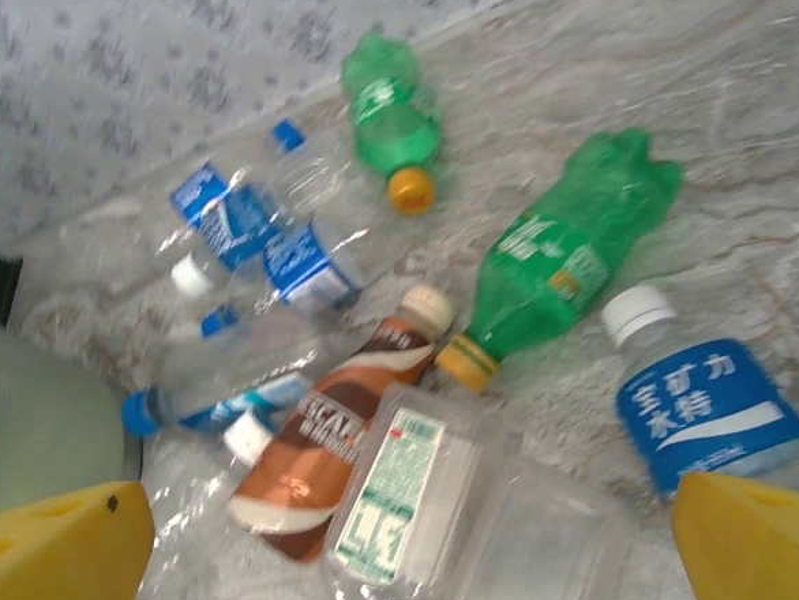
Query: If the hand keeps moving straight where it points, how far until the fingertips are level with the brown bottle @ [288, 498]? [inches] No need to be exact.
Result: The fingertips would draw level with the brown bottle @ [288, 498] after a forward move of 5 inches.
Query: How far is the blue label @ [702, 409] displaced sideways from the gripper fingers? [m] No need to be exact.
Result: Relative to the jaws, the side-to-side position of the blue label @ [702, 409] is 0.11 metres to the right.
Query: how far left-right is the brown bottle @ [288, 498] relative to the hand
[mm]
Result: In the left-right direction, the brown bottle @ [288, 498] is displaced from the claw by 59 millimetres to the left.
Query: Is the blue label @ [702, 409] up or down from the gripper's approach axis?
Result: In the gripper frame, pointing straight at the blue label @ [702, 409] requires the gripper to move down.
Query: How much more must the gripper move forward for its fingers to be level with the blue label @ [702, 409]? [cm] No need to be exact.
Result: The approach-axis offset between the TCP and the blue label @ [702, 409] is 10 centimetres.
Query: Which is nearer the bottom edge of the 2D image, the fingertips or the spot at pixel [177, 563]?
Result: The spot at pixel [177, 563] is nearer the bottom of the 2D image than the fingertips.
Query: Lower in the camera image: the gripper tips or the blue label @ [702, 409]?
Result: The gripper tips are lower in the camera image.
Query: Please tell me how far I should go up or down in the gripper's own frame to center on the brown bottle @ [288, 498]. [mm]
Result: The TCP, moving up or down in gripper coordinates to center on the brown bottle @ [288, 498], needs to go 127 millimetres down.
